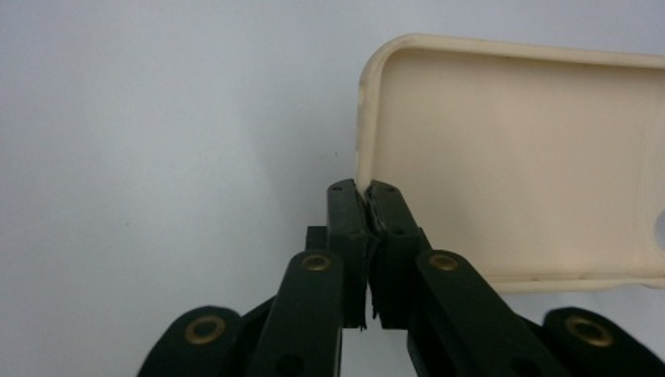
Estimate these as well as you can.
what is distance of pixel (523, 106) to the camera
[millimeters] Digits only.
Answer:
92
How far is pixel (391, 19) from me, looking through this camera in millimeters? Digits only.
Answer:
176
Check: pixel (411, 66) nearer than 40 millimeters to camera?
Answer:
No.
